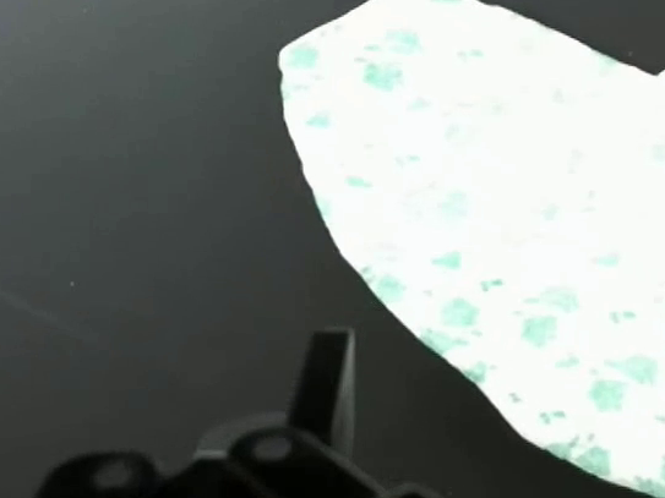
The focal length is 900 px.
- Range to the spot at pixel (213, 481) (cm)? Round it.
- 12 cm.
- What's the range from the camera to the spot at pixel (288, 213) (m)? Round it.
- 0.36 m.
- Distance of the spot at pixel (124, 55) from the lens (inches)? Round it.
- 14 in.
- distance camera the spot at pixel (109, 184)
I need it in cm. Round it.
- 37 cm.
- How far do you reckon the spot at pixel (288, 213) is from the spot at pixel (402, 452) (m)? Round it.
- 0.11 m.
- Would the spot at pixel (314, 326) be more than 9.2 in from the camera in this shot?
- Yes.
